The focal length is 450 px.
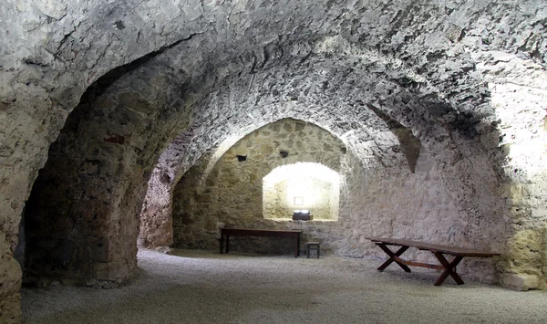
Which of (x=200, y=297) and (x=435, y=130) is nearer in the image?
(x=200, y=297)

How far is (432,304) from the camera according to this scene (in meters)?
4.06

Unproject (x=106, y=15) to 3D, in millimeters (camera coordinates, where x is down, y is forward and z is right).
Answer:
(-816, 2537, -936)

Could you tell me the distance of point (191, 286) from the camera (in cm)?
464

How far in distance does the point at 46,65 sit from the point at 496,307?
397 cm

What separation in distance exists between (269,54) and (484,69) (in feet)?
6.38

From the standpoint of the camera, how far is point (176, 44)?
3414 mm

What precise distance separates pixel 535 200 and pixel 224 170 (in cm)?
510

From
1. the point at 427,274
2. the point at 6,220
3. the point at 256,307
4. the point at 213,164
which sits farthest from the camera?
the point at 213,164

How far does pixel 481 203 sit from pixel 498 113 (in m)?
1.23

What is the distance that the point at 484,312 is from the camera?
3.79 metres

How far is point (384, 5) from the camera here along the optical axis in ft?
11.2

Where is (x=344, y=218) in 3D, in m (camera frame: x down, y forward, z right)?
(1.00, 8.05, 1.25)

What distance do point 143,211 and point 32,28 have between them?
5.50 metres

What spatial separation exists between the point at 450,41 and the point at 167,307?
3.24 metres

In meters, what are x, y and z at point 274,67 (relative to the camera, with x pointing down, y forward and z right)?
(-0.95, 4.52, 0.01)

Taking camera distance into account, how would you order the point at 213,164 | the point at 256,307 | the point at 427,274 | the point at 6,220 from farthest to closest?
the point at 213,164 → the point at 427,274 → the point at 256,307 → the point at 6,220

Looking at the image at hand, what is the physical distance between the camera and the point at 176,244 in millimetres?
8297

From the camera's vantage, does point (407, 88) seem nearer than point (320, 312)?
No

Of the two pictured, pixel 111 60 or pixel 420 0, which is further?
pixel 420 0

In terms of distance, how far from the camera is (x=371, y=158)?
24.3 ft

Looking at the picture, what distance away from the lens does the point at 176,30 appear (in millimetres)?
2990

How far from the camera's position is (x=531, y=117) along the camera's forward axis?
15.0 ft
